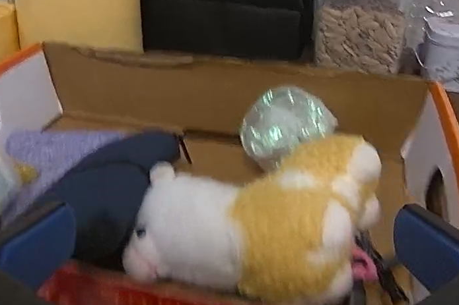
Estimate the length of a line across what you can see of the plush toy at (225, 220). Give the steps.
True span ~ 12.4 cm
Opposite edges: (137, 220), (378, 220)
Apparent span = 378 - 137 = 241 px
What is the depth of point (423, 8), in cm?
54.5
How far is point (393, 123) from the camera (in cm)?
36.0
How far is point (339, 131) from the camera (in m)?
0.37
